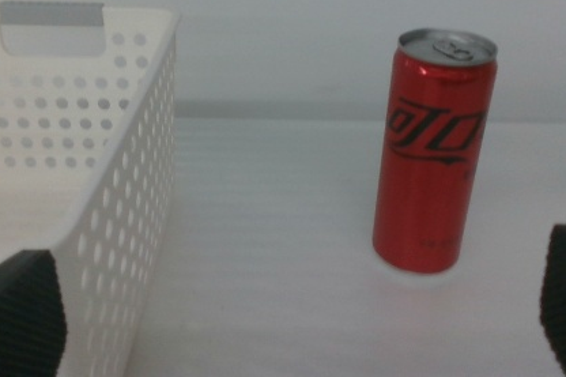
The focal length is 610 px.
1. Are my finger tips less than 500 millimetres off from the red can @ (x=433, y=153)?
Yep.
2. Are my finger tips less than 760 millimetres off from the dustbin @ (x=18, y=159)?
Yep.
